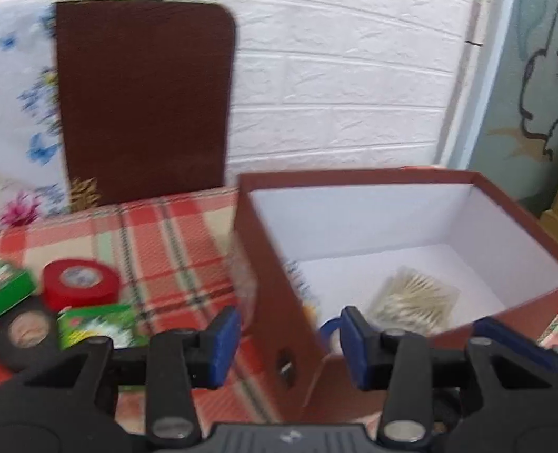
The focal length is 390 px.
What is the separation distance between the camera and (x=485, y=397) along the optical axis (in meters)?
0.065

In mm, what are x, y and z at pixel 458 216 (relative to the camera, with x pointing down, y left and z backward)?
(-11, -200, -409)

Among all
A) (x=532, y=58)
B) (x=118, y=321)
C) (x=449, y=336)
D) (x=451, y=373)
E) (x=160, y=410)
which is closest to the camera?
(x=160, y=410)

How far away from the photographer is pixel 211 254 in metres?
0.365

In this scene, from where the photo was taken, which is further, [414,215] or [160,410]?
[414,215]

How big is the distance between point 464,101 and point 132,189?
597mm

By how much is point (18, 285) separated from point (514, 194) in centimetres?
115.7

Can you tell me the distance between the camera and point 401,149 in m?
0.659

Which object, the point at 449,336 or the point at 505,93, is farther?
the point at 505,93

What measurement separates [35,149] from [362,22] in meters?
0.441

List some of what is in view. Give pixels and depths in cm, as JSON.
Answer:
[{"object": "plaid cloth", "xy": [173, 232], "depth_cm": 38.2}, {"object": "brown box", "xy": [278, 285], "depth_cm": 23.0}]

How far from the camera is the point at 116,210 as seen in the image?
40.2cm

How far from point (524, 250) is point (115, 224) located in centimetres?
40.9

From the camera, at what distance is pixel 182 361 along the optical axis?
85mm

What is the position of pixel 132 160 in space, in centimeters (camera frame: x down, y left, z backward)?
(-7.3, 16.1, -40.9)

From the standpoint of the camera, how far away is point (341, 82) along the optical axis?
20.62 inches

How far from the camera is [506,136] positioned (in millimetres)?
806

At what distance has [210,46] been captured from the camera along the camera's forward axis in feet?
1.274
